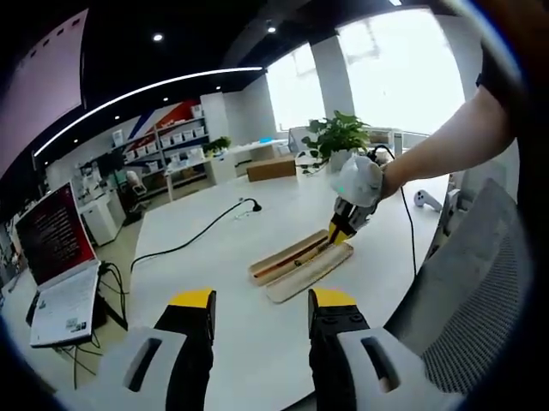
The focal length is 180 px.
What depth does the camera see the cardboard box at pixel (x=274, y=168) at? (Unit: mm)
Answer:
I'd say 1079 mm.
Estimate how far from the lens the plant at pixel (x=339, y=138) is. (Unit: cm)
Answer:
Somewhere near 93.2 cm.
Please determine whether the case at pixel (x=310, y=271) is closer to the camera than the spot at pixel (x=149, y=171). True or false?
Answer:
true
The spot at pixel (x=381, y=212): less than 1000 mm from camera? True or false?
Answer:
true
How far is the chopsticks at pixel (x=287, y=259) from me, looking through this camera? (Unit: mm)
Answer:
The depth is 419 mm.
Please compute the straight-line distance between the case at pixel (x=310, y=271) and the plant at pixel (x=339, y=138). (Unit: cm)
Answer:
Around 83.1 cm.
